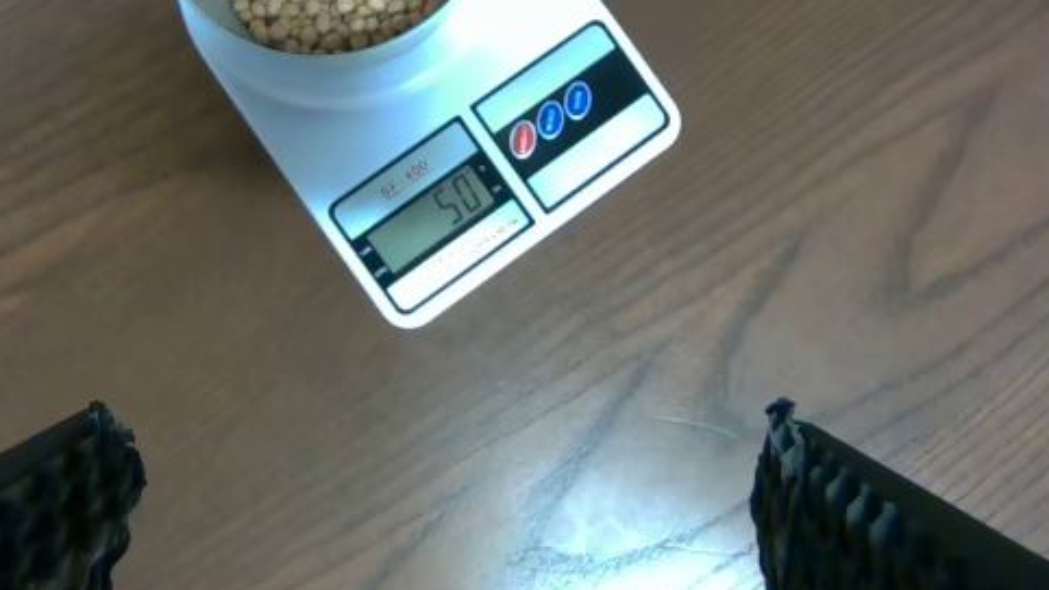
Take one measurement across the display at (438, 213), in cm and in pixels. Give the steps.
Real size ≈ 5.2 cm
Edges: (380, 256), (482, 182)
Size in pixels = √((482 - 380)² + (256 - 182)²) = 126 px
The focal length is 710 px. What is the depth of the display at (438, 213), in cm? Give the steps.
Distance from the camera = focal length × real size / size in pixels = 710 × 5.2 / 126 = 29.3 cm
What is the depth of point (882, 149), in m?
0.31
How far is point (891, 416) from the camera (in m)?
0.30
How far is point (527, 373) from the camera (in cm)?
30.1
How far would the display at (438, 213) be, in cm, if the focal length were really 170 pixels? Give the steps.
Distance from the camera = focal length × real size / size in pixels = 170 × 5.2 / 126 = 7.0 cm
